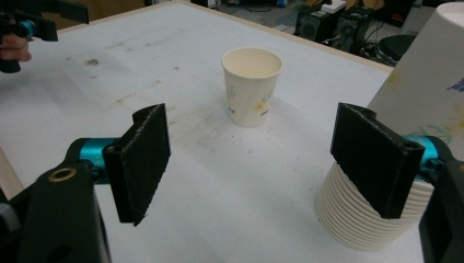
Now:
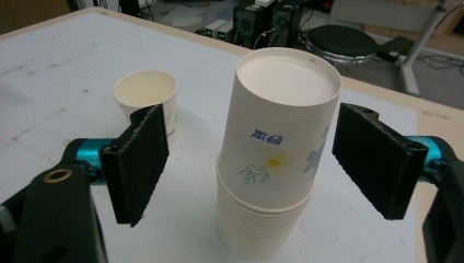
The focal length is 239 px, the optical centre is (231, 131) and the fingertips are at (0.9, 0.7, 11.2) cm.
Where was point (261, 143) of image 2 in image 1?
[460, 96]
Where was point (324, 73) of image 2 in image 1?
out of view
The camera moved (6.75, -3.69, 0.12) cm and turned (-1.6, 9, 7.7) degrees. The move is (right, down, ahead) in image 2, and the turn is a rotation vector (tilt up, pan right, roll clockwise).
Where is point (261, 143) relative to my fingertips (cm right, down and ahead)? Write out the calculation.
Same point in image 1: (460, 96)
Lens distortion: small
Corrected for the turn = (460, 96) rotated by (1.6, -9, -7.7) degrees = (392, 69)
Disparity in x = 392 - 261 = 131 px
Pixels from centre = 392 - 231 = 161 px
Depth = (focal length · move right - pixels from centre · move ahead) / disparity = (239 · 6.75 - 161 · 0.12) / 131 = (1613.25 - 19.32) / 131 = 1593.93 / 131 = 12.2 cm
Right of the camera = (x - centre x) · depth / focal length = (261 - 231) · 12.2 / 239 = 1.5 cm
Down from the camera = (y - centre y) · depth / focal length = (143 - 131) · 12.2 / 239 = 0.6 cm
Offset = (right, down, depth) - fingertips = (1.5, 0.6, 12.2) - (0.9, 0.7, 11.2) = (0.6, -0.1, 1.0) cm
Between the fingers? maybe
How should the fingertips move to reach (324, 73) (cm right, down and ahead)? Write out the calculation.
Same point in image 1: out of view, so can't triangulate
Depth by eye ≈ 12.6 cm
Right of the camera = (x - centre x) · depth / focal length = (324 - 231) · 12.6 / 239 = 4.9 cm
Down from the camera = (y - centre y) · depth / focal length = (73 - 131) · 12.6 / 239 = -3.1 cm
Offset = (right, down, depth) - fingertips = (4.9, -3.1, 12.6) - (0.9, 0.7, 11.2) = (4.0, -3.8, 1.4) cm
Between the fingers? no
